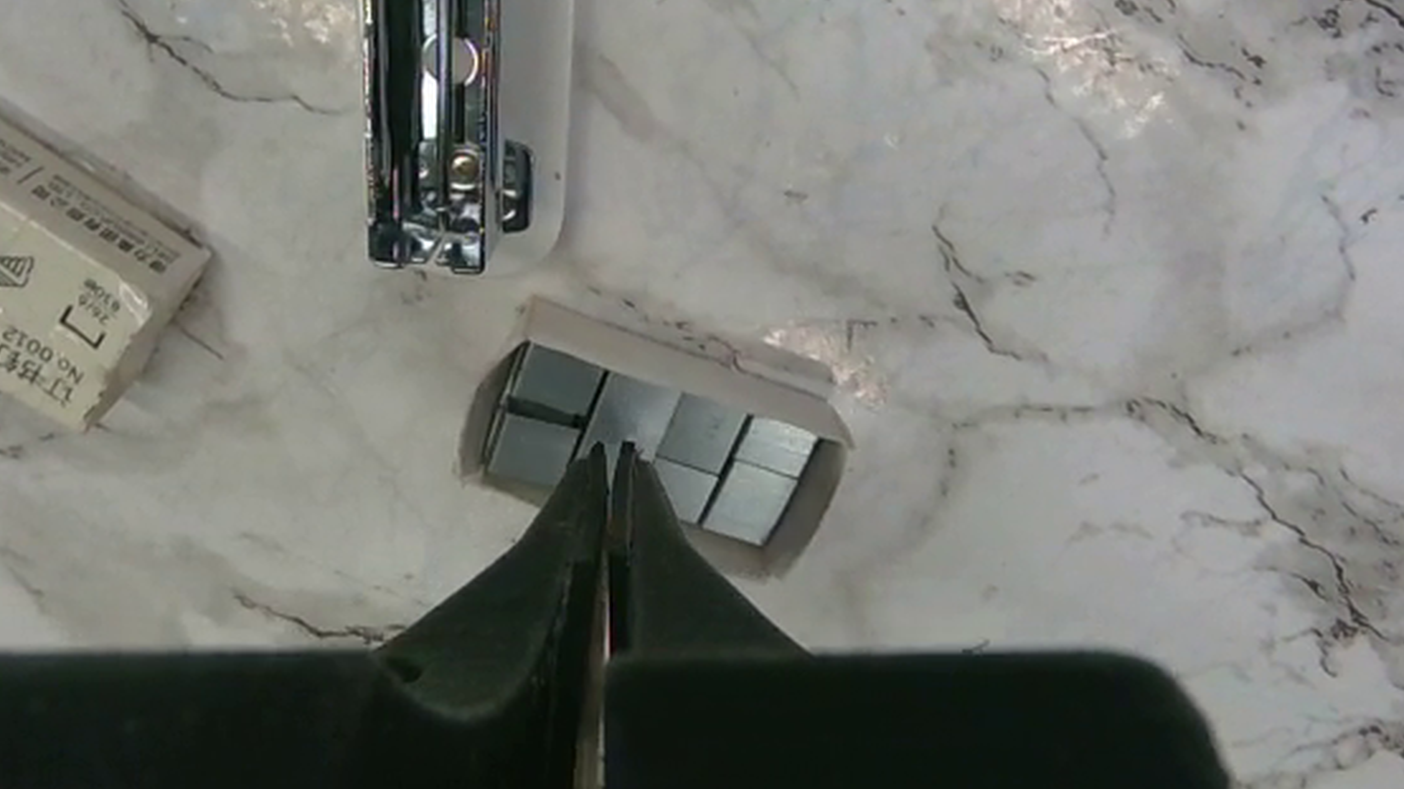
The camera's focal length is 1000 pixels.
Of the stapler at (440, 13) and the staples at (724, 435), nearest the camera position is the stapler.
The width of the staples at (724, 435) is 1.1 cm.
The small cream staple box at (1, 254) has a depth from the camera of 14.3 cm.
